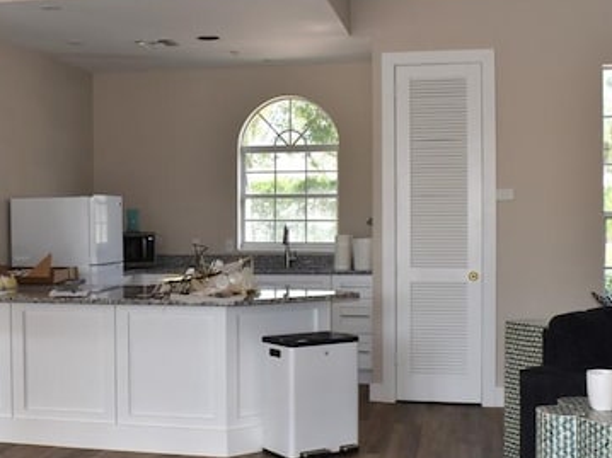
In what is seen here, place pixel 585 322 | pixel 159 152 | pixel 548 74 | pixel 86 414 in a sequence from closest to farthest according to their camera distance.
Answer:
pixel 585 322
pixel 86 414
pixel 548 74
pixel 159 152

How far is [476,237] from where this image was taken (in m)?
6.28

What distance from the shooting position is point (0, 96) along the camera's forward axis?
627 centimetres

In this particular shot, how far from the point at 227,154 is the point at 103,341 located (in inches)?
126

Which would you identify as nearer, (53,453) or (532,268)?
(53,453)

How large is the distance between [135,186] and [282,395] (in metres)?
3.77

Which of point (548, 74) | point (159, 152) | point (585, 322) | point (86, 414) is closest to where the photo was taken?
point (585, 322)

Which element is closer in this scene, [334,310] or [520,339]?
[520,339]

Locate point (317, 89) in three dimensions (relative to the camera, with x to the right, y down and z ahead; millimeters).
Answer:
(97, -1169, 7788)

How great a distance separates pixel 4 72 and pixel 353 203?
117 inches

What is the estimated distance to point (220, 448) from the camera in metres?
4.88

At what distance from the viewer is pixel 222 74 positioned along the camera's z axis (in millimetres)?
7922

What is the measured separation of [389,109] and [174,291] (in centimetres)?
216

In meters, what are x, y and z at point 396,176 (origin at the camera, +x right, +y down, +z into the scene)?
(0.61, -0.36, 6.33)

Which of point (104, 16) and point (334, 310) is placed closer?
point (104, 16)

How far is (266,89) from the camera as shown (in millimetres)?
7884

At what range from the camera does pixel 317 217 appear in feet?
25.9

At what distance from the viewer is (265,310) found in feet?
16.4

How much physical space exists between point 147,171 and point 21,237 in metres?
1.92

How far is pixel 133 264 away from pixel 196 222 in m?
0.78

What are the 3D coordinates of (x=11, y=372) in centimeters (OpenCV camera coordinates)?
(-168, 81, 516)

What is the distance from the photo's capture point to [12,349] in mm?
5150

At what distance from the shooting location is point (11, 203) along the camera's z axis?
6332mm
